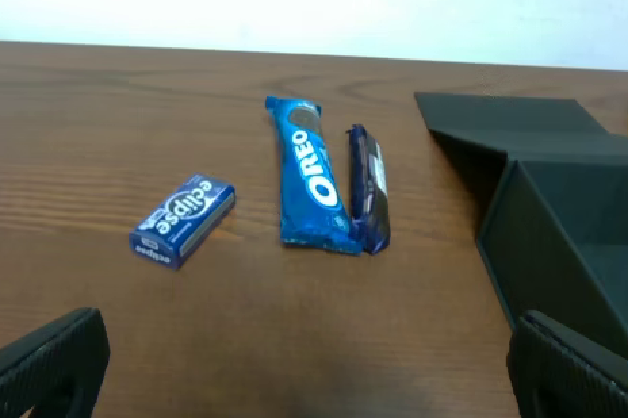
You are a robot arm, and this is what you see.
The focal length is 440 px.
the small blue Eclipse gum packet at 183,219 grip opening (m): 0.04
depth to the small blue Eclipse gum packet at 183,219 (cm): 31
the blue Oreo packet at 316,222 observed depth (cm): 30
